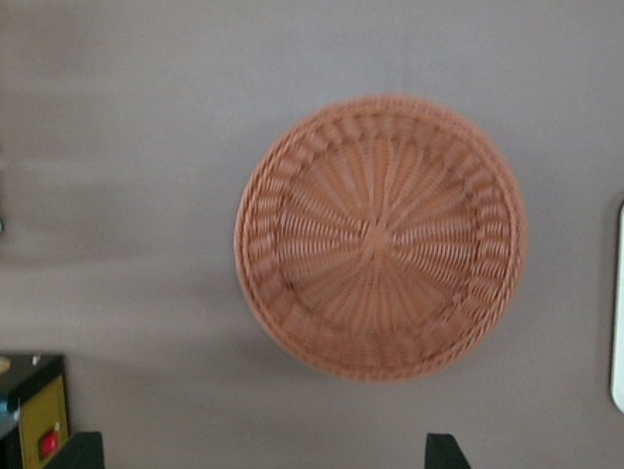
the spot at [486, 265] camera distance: 57.9cm
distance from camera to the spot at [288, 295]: 59.9cm
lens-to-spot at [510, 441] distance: 63.5cm
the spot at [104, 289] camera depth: 62.3cm
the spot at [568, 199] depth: 59.8cm
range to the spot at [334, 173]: 58.8cm
